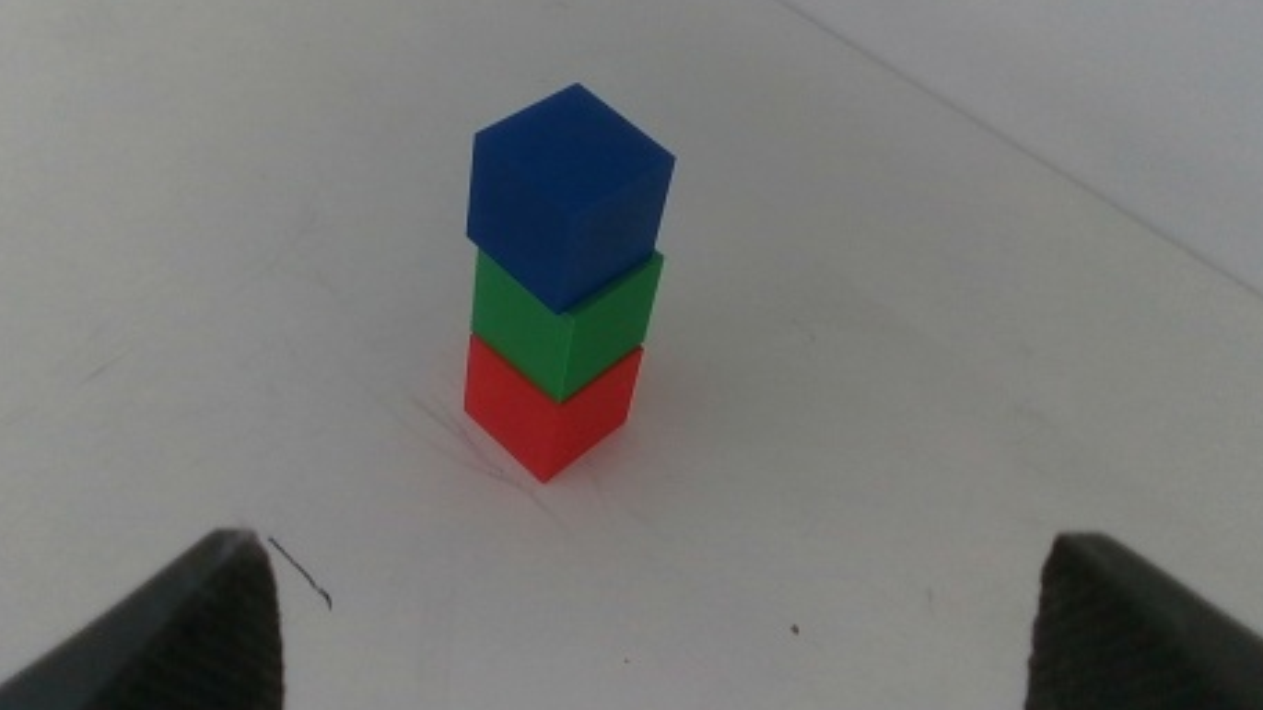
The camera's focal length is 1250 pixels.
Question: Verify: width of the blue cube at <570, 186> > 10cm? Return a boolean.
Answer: False

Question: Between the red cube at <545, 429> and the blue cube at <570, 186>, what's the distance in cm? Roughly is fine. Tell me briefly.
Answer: 12cm or so.

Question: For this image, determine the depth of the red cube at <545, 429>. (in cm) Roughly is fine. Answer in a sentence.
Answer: The camera is 49cm from the red cube at <545, 429>.

